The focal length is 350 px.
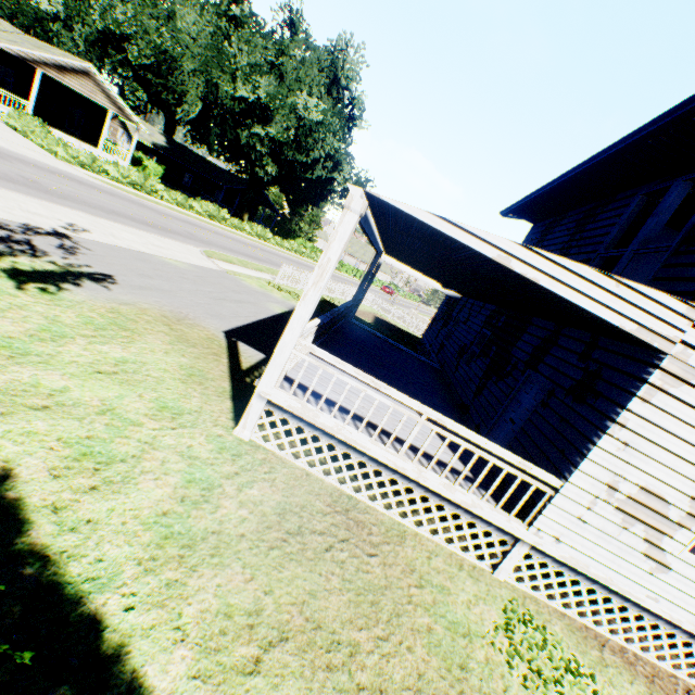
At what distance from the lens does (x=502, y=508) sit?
6195mm

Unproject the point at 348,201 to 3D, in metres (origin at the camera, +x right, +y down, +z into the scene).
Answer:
(0.01, -2.09, 4.98)

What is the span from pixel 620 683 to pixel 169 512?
6.89 metres

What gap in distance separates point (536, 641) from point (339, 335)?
9.14m

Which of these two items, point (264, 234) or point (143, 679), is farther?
point (264, 234)

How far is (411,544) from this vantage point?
562 cm

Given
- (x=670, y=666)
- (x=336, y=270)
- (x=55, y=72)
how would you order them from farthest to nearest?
(x=336, y=270) > (x=55, y=72) > (x=670, y=666)

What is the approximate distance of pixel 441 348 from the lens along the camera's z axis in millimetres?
17688

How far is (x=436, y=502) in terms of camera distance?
5887 millimetres

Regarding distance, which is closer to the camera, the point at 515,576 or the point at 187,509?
the point at 187,509

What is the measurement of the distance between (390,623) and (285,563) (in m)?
1.45

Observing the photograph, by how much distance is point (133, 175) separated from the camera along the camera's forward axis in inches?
1033

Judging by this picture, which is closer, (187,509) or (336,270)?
(187,509)

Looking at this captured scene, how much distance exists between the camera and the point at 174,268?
517 inches

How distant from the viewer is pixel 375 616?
4152 mm

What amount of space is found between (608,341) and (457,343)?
29.8 ft

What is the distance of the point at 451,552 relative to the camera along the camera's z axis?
595 centimetres

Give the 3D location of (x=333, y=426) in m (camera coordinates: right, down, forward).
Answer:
(-0.22, 1.29, 5.71)

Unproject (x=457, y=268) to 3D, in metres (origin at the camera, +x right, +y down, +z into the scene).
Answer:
(2.58, -1.84, 8.14)

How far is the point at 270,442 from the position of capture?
6055 millimetres

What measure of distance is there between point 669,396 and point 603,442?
1.09 meters

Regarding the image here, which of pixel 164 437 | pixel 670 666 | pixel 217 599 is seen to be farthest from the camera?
pixel 670 666

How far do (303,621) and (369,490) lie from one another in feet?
9.45
